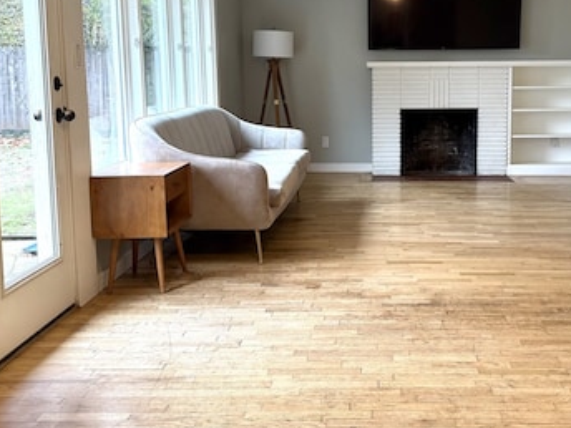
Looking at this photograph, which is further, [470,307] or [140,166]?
[140,166]

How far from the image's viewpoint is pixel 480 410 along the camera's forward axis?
2078mm

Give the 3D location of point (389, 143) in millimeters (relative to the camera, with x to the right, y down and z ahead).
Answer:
(1118, -759, 6478)

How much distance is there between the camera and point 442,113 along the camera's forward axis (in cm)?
646

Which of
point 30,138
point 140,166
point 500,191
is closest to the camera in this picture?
point 30,138

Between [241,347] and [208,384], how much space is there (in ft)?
1.00

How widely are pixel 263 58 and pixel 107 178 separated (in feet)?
12.8

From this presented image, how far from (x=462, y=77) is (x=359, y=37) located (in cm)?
124

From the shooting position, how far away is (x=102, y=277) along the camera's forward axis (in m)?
3.50

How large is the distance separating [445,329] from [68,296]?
179cm

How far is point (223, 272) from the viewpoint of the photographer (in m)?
3.66

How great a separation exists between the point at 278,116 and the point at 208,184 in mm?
2966

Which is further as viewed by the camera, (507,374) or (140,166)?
(140,166)

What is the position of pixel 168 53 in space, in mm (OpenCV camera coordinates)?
(-867, -1217, 4720)

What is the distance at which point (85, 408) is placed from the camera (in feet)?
7.54

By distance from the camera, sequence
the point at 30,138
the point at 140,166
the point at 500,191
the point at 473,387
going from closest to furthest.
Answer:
the point at 473,387, the point at 30,138, the point at 140,166, the point at 500,191

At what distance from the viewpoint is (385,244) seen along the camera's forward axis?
4.05m

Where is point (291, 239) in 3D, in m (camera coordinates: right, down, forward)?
(0.05, 0.17, 4.28)

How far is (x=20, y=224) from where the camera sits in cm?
289

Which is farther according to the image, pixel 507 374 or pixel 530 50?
pixel 530 50

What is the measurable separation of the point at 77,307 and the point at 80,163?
702mm

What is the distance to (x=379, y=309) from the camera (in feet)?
9.79

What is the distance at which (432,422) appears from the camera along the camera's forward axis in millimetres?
2032
